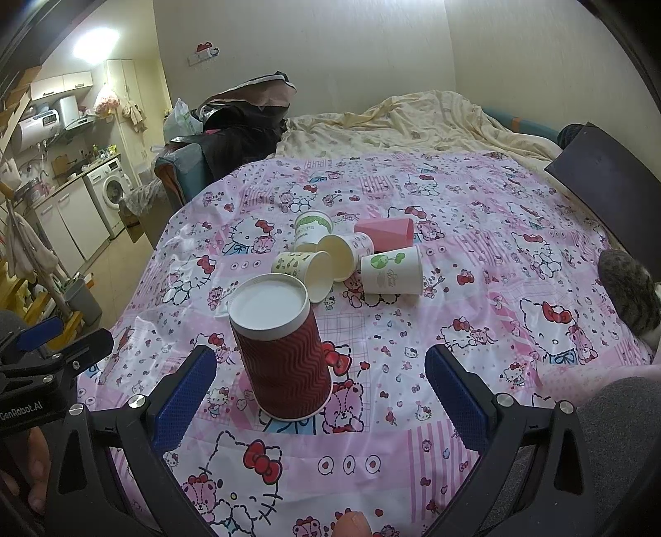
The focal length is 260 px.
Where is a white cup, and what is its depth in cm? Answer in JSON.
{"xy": [393, 271], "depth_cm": 32.0}
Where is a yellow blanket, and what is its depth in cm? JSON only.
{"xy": [413, 124], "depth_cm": 118.9}
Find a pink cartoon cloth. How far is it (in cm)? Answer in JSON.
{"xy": [475, 298], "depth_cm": 31.3}
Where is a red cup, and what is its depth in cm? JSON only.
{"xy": [281, 351], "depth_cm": 16.9}
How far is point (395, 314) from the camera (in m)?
0.324
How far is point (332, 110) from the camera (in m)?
1.486
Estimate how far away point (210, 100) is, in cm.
115.7
